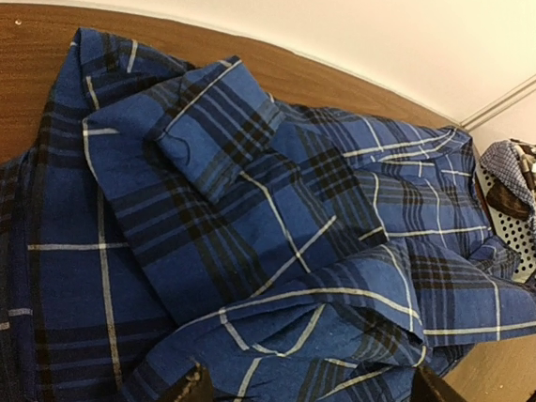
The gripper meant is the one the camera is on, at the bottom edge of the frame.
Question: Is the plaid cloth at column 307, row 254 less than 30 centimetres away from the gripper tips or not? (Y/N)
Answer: Y

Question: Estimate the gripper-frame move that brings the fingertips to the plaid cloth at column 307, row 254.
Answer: left by 0.3 centimetres, down by 2.4 centimetres, forward by 12.8 centimetres

